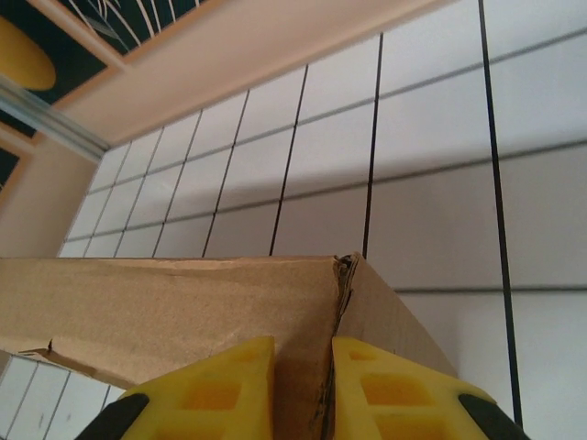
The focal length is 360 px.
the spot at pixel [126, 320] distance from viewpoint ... 5.3 inches
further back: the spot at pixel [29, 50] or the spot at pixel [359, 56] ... The spot at pixel [29, 50]
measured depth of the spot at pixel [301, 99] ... 17.2 inches
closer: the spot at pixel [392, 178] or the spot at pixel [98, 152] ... The spot at pixel [392, 178]
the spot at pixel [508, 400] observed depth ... 8.0 inches
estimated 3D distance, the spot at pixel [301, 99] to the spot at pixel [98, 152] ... 21.8 inches
